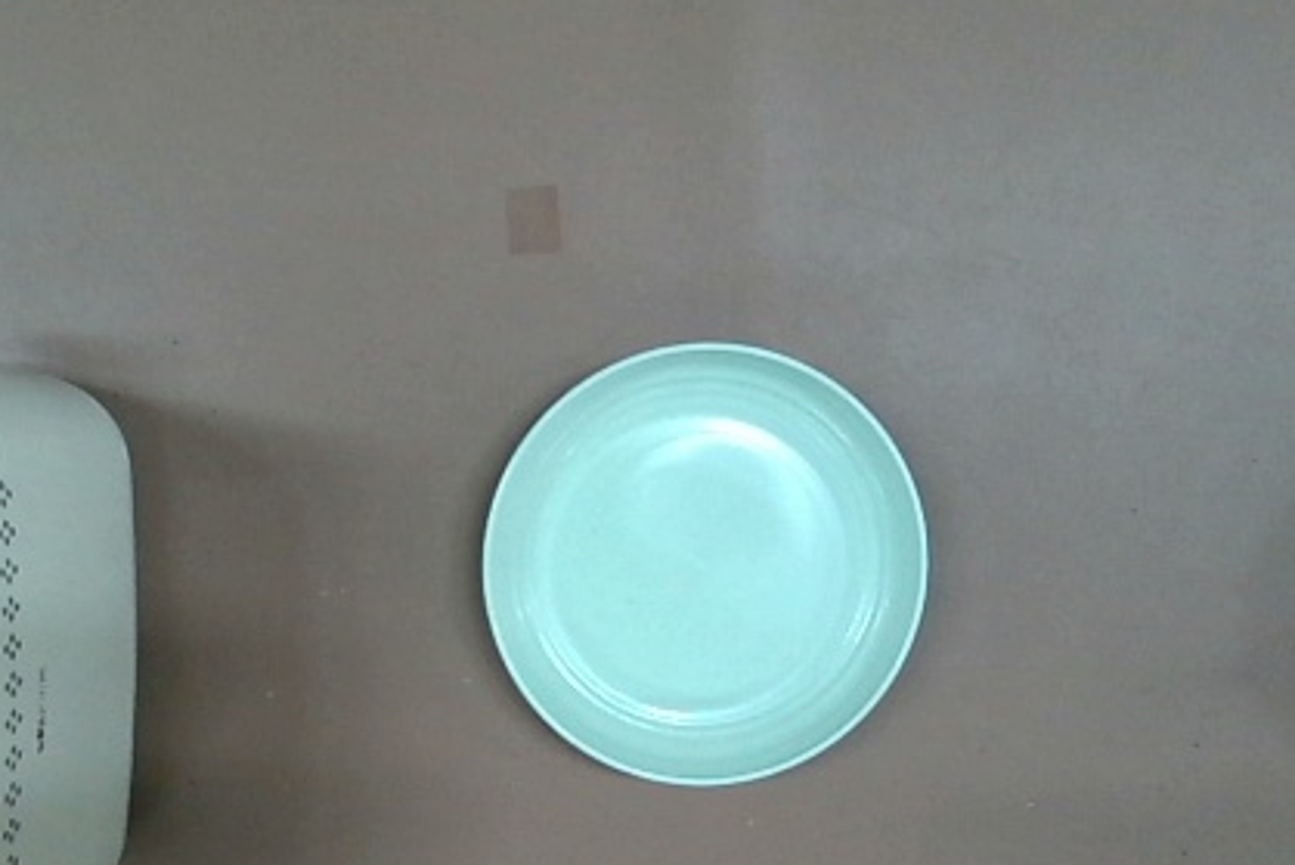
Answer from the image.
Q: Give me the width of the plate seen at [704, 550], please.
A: I'd say 19.9 cm.
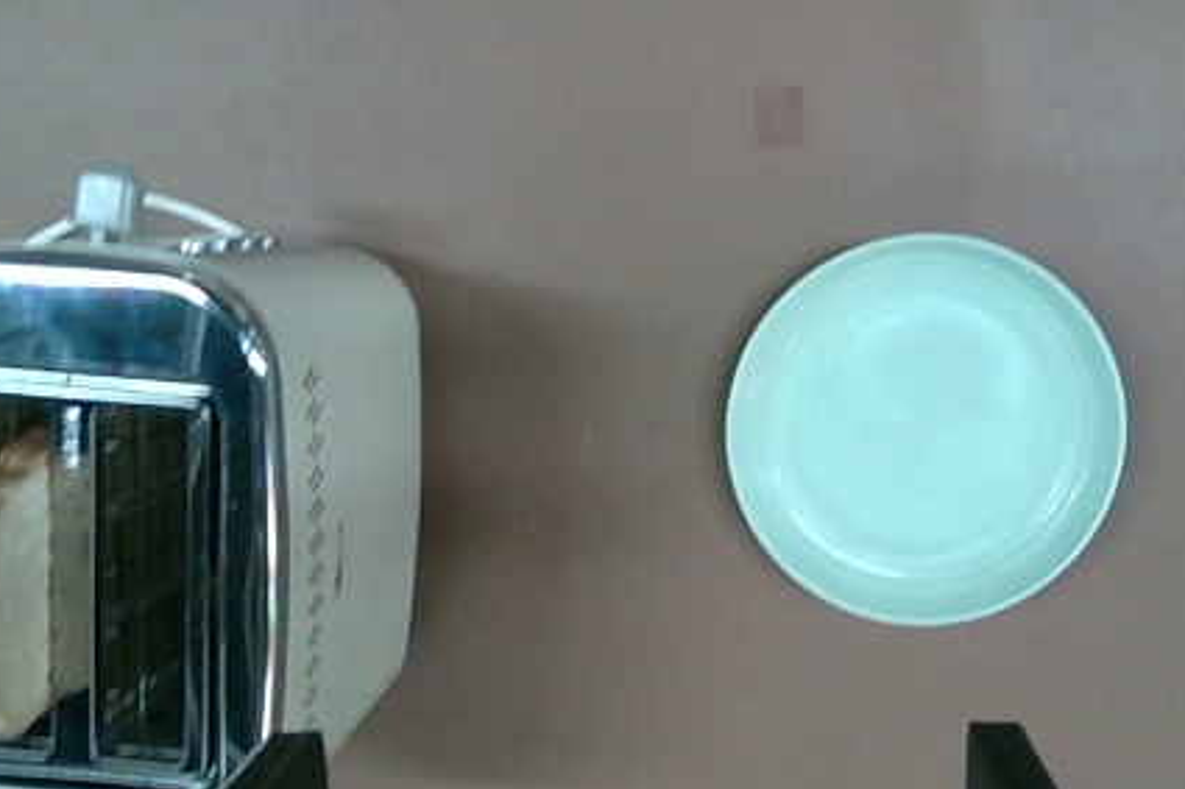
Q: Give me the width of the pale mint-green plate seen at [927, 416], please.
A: I'd say 20.0 cm.
